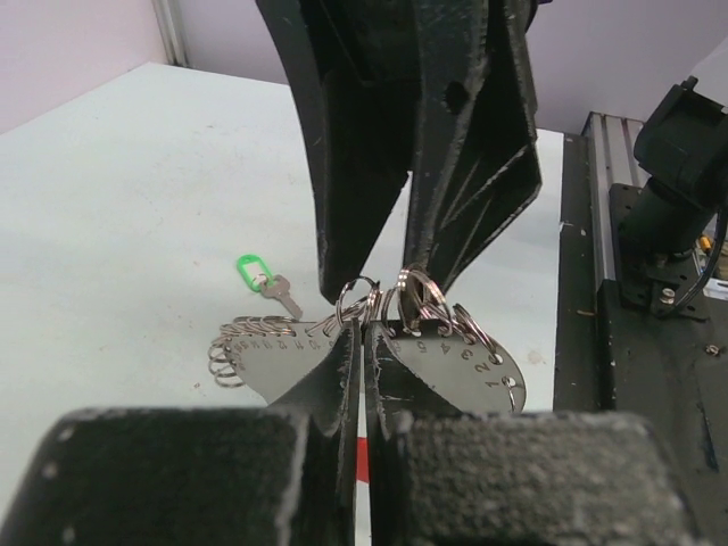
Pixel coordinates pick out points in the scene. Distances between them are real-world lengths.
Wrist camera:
Input: Straight-line distance, the spot at pixel <73, 339> to the spot at pixel <233, 230>? Tell me briefly.
Output: roughly 0.169 metres
Input: Between the green key at <259, 274> and the spot at pixel <565, 274>, what's the distance? Tell me briefly.
Output: Best guess: 0.291 metres.
Input: Say whether the green key at <259, 274> is located less than 0.17 metres from the camera that shot this.
Output: no
